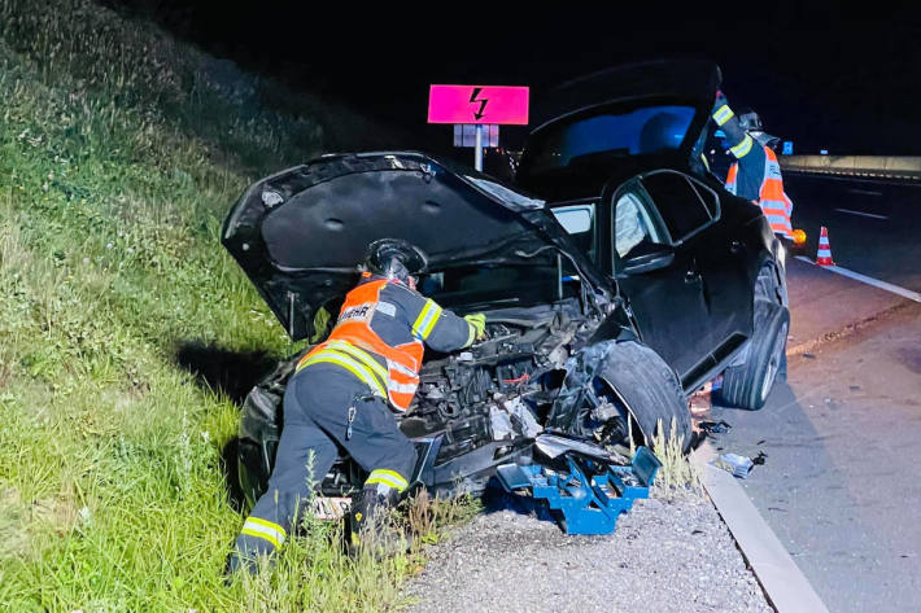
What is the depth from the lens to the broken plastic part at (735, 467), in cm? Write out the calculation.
Edge pixels: (719, 455), (750, 473)
Real span across the view: about 20.7 cm
Apparent span = sqrt((750 - 719)^2 + (473 - 455)^2) = 36 px
Focal length: about 1040 px
Distance from the camera = focal length * real span / apparent span = 1040 * 20.7 / 36 = 598.0 cm
